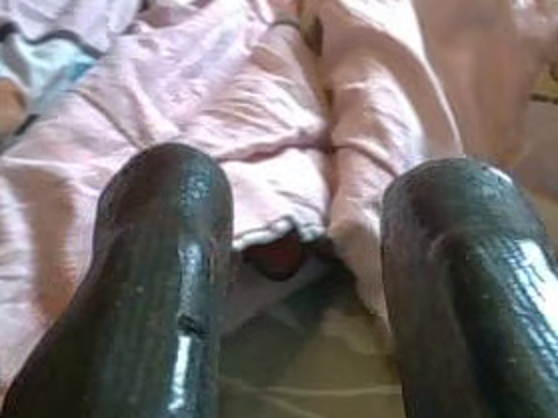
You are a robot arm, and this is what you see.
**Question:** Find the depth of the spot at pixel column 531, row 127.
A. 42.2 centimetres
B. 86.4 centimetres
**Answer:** A

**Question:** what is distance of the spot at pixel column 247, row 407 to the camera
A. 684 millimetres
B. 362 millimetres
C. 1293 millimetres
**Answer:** B

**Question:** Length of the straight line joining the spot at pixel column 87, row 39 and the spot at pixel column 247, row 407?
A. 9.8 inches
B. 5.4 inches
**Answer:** A

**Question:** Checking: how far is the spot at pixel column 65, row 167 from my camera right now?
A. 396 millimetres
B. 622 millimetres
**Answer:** A

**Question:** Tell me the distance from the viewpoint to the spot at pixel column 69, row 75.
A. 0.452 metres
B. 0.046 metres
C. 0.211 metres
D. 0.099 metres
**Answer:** A

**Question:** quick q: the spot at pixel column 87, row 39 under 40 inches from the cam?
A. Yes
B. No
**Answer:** A

